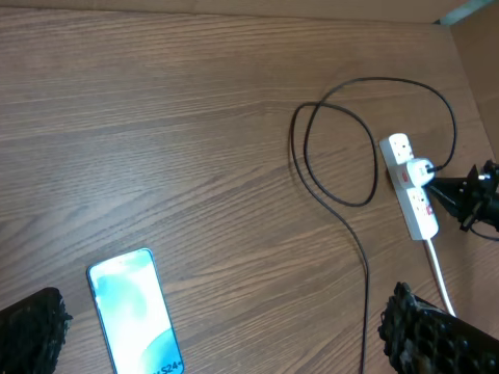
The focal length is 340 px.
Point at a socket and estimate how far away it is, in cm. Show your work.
Location: (394, 145)
Endpoints: (391, 135), (427, 238)
Span in the image = √((427 − 391)² + (238 − 135)²) = 109 px
True span ≈ 20.7 cm
Distance from the camera = focal length × true span ÷ span in the image = 340 × 20.7 ÷ 109 = 64.6 cm
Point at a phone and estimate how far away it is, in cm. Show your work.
Location: (140, 338)
Endpoints: (102, 328), (167, 309)
Span in the image = √((167 − 102)² + (328 − 309)²) = 68 px
True span ≈ 7.5 cm
Distance from the camera = focal length × true span ÷ span in the image = 340 × 7.5 ÷ 68 = 37.5 cm
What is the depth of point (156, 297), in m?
0.409
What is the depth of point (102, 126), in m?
0.428
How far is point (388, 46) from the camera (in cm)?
74.2
